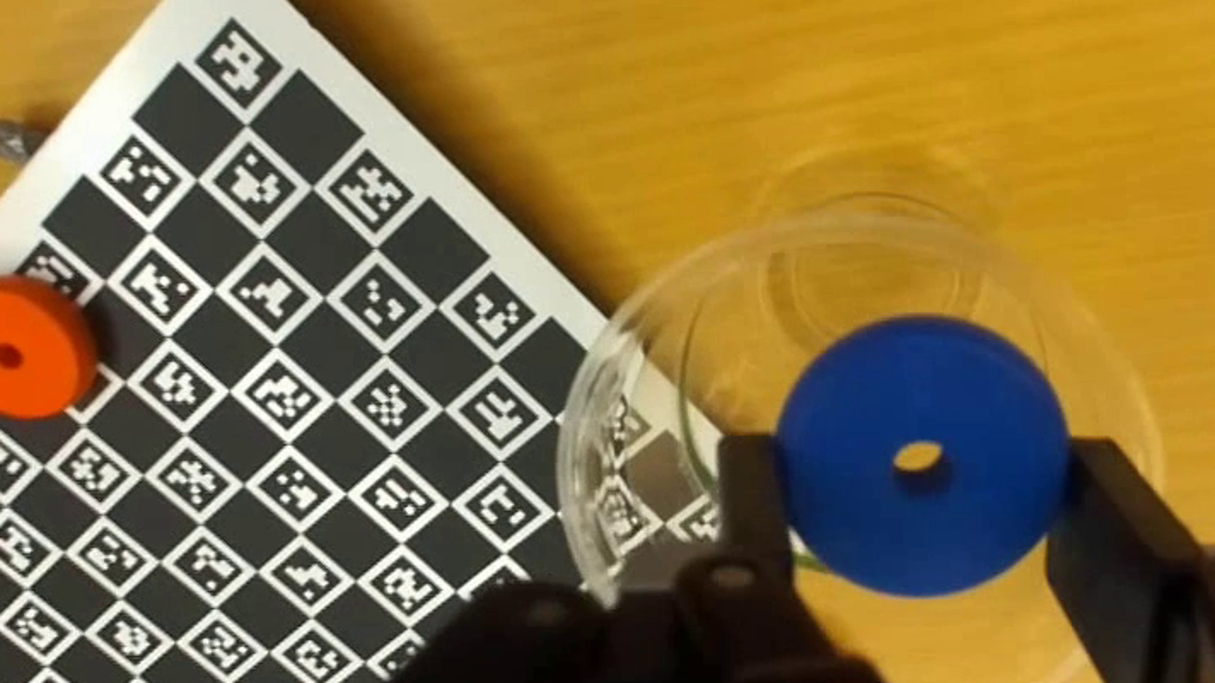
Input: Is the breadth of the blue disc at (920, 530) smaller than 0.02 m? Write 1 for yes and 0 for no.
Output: 0
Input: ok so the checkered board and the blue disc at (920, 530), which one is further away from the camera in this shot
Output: the checkered board
